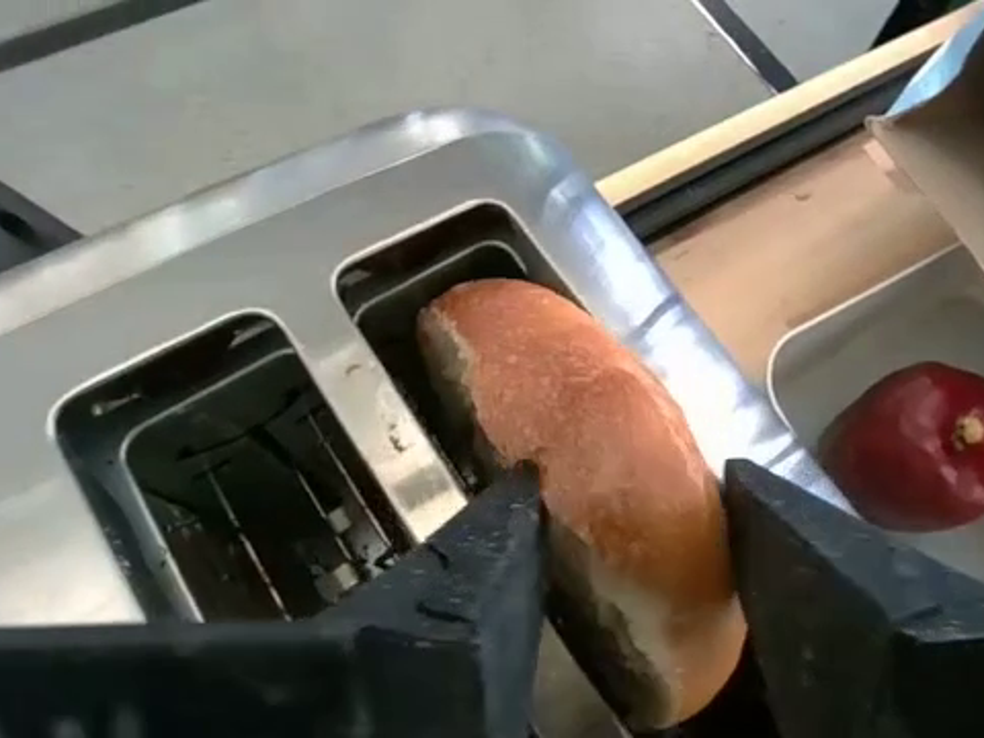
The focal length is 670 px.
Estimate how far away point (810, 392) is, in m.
0.33
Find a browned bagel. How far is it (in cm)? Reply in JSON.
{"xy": [583, 441], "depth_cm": 9.7}
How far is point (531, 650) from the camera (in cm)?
8.6
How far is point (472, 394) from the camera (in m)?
0.11
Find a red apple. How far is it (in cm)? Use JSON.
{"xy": [925, 441], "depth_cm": 24.8}
